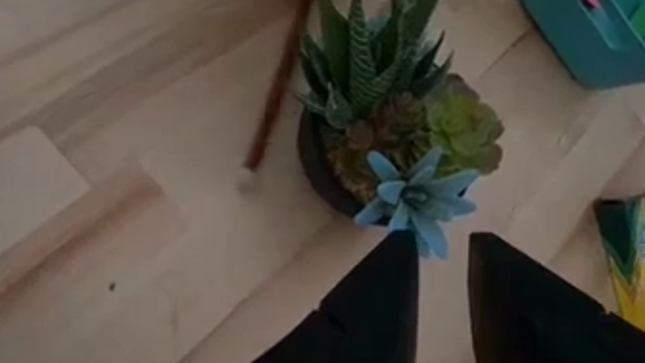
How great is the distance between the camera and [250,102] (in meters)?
0.362

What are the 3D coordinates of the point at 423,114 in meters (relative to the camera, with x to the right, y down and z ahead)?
(0.048, -0.032, 0.289)

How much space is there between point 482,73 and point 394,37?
0.175 m

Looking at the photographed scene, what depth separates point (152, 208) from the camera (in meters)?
0.329

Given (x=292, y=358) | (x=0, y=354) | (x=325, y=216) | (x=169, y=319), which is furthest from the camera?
(x=325, y=216)

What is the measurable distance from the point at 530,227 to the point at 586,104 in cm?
12.4

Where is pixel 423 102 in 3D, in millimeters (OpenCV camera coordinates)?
(51, -39, 306)

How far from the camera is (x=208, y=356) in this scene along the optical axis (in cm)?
32.8

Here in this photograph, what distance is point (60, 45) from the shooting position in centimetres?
32.5

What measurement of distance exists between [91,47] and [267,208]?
124mm

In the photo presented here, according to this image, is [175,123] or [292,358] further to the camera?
[175,123]

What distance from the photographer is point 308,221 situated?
363 millimetres

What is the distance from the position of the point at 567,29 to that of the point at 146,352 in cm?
35.4

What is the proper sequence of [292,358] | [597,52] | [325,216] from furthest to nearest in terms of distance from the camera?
[597,52] > [325,216] > [292,358]

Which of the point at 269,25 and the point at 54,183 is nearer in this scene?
the point at 54,183

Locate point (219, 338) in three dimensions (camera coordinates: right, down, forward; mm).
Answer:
(-52, 81, 332)

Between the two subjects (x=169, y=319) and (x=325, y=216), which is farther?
(x=325, y=216)

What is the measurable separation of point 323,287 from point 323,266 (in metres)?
0.012

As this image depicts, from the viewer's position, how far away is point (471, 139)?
318 mm

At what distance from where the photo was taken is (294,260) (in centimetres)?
35.6

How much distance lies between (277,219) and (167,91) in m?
0.092

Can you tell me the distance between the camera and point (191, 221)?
0.336m

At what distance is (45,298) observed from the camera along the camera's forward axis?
30.3 centimetres
